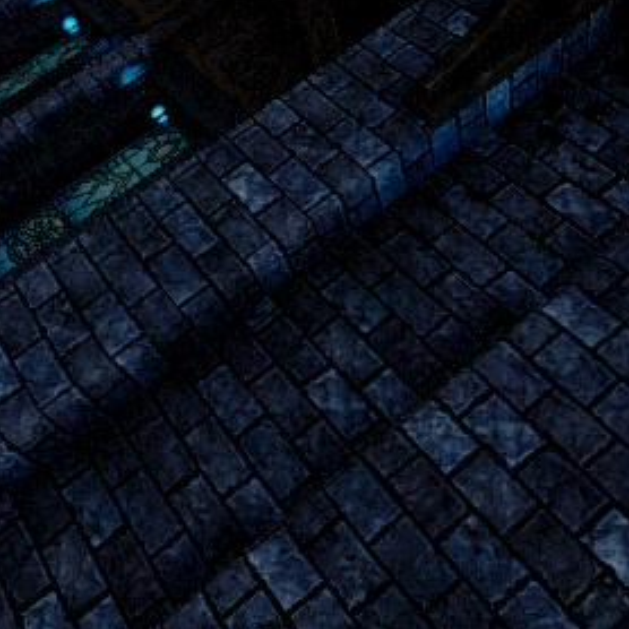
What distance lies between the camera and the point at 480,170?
3711 mm

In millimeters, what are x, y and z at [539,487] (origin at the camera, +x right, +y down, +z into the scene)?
(800, 609, 2536)

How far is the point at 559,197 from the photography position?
11.5 ft

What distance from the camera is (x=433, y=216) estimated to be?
11.9 feet

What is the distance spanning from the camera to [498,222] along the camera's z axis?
11.5ft

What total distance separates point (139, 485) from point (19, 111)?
26.8ft

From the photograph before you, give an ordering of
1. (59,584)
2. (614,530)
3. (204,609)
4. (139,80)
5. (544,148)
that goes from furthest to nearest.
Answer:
1. (139,80)
2. (544,148)
3. (59,584)
4. (204,609)
5. (614,530)

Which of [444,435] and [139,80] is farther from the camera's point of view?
[139,80]

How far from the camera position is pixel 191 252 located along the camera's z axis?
11.5 ft

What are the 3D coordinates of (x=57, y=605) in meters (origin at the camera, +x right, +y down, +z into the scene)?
(-1.06, 1.20, 3.06)

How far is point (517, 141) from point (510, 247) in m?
0.69

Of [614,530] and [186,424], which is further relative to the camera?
[186,424]

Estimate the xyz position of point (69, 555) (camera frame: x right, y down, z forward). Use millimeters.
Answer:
(-1048, 1030, 3166)

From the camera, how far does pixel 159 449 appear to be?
3326 mm

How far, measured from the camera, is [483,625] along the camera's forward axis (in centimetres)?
235

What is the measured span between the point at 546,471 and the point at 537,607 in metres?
0.46

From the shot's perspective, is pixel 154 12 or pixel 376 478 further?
pixel 154 12

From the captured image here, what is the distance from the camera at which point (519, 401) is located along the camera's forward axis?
272 centimetres

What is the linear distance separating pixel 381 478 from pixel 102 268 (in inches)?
69.9

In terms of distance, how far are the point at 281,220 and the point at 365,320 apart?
62 centimetres

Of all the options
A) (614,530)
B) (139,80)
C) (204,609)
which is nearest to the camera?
(614,530)

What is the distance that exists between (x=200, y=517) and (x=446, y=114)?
2.23 meters

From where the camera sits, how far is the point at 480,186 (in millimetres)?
3658
